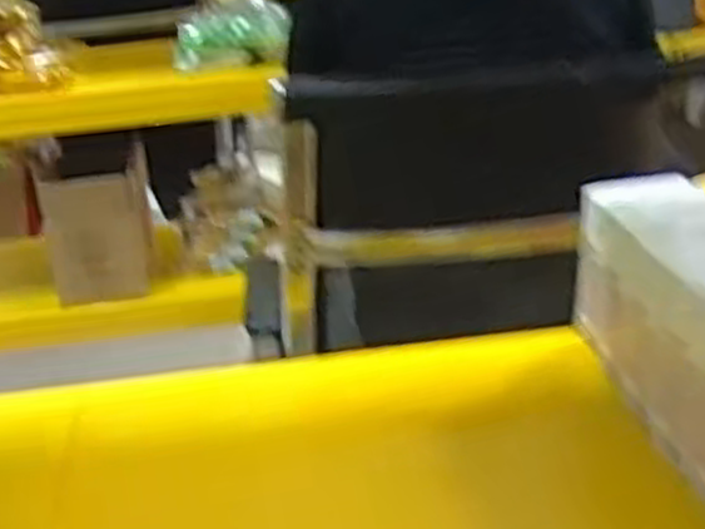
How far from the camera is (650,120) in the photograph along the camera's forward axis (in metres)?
1.116

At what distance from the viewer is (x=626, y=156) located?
1.112m

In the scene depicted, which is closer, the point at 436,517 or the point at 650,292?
the point at 650,292

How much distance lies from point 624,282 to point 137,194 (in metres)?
1.168

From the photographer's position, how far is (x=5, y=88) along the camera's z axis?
4.796 feet

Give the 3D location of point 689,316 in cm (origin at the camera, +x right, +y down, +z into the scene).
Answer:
(16.3, 2.5, 49.1)

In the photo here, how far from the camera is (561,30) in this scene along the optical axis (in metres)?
1.070

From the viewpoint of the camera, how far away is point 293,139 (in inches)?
31.06

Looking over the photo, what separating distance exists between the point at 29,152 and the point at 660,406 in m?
2.261

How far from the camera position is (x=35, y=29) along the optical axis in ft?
5.181

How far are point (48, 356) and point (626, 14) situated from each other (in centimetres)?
138.3

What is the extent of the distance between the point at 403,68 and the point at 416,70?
14 millimetres

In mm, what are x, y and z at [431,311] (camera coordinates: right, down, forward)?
(84, 50, 1061)

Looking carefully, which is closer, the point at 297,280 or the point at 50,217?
the point at 297,280

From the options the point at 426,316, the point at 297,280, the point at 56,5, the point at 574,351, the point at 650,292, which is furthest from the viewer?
the point at 56,5

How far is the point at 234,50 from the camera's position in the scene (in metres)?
1.524

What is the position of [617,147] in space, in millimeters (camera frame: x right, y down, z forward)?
(292, -129, 1109)

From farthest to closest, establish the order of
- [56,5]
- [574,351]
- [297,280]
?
[56,5]
[297,280]
[574,351]

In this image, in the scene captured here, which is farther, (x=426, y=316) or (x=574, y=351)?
(x=426, y=316)

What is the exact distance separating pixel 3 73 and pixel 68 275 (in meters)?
0.333

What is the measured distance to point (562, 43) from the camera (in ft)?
3.515

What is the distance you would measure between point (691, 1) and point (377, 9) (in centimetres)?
70.5

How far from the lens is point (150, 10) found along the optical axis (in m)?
2.205
